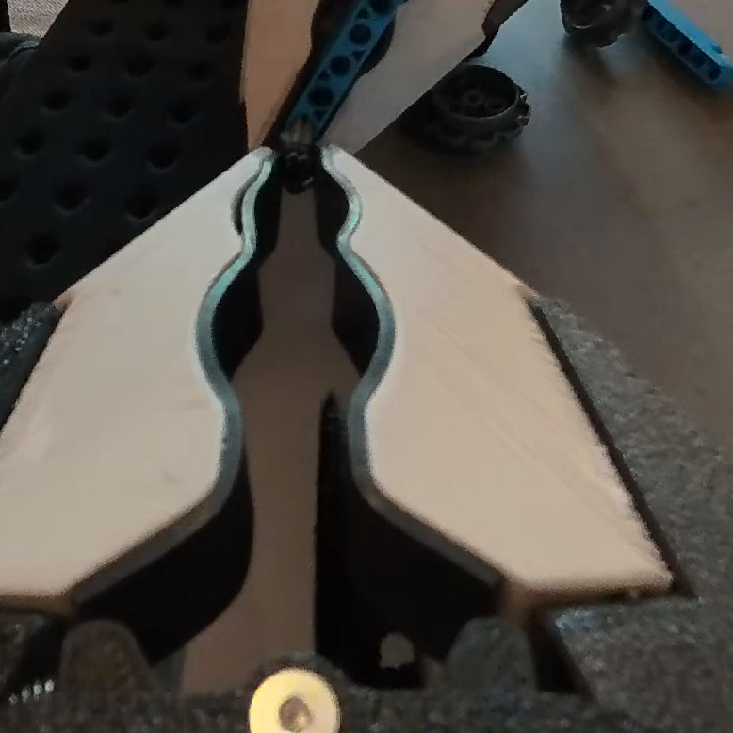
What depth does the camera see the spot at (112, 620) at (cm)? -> I'd say 6.3 centimetres.
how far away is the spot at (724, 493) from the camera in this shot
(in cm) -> Its depth is about 7.8 centimetres.
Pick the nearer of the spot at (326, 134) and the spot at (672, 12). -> Going with the spot at (326, 134).
